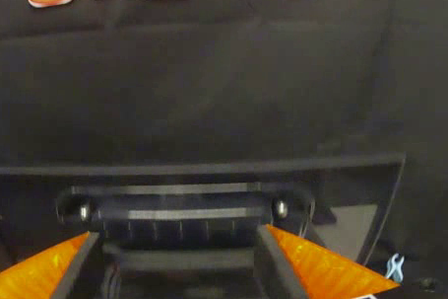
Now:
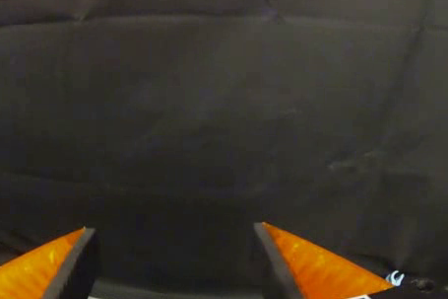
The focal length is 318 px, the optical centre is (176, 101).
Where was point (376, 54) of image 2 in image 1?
[348, 49]
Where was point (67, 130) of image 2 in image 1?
[98, 118]
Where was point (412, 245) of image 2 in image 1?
[408, 225]
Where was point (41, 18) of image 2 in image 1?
[77, 27]
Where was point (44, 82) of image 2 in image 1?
[80, 79]
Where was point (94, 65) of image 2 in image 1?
[120, 64]
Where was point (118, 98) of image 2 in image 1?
[140, 90]
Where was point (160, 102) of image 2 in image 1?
[173, 92]
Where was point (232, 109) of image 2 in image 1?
[231, 96]
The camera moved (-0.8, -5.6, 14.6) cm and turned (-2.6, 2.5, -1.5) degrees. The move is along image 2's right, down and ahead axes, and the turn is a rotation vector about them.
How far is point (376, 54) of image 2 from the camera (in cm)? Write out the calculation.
Same point in image 1: (348, 49)
Lens distortion: too large to triangulate
Depth ≈ 50.7 cm
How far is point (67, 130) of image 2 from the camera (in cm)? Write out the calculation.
Same point in image 1: (98, 118)
Lens distortion: too large to triangulate
Depth ≈ 59.0 cm
